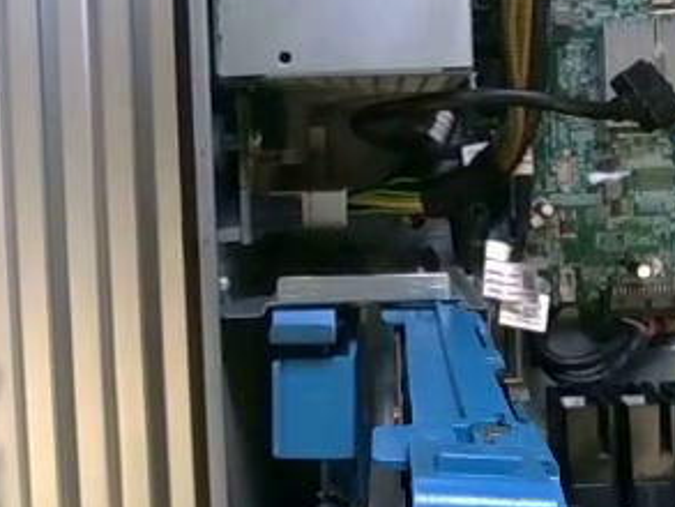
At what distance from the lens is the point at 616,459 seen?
300 millimetres

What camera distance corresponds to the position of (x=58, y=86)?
39.4cm

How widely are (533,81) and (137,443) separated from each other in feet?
0.779

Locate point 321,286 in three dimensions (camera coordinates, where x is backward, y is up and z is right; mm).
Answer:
(-234, -8, -4)

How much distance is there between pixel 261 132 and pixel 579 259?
0.551ft

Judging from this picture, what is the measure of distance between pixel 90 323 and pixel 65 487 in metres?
0.074

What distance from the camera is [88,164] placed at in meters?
0.396

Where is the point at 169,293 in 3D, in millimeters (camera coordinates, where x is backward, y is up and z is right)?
(-399, -17, -73)

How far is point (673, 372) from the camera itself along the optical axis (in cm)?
37.9

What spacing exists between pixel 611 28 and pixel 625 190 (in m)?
0.065

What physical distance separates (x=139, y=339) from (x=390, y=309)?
19.3 cm

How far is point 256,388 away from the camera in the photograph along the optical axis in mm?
260

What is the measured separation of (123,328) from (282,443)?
0.183m

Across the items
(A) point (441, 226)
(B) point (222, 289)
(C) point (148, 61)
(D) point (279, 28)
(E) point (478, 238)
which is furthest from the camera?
(C) point (148, 61)

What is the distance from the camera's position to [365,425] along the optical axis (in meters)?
0.246

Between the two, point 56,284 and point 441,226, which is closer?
point 441,226

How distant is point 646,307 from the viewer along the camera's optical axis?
0.365 meters

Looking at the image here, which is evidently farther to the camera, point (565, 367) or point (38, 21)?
point (38, 21)

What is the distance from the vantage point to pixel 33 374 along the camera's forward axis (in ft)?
1.333

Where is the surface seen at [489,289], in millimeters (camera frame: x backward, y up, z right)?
(-309, -12, 52)

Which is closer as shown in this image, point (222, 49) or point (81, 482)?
point (222, 49)

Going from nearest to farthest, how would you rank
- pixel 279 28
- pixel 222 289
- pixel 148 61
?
pixel 279 28
pixel 222 289
pixel 148 61

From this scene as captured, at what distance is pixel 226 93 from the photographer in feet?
0.784
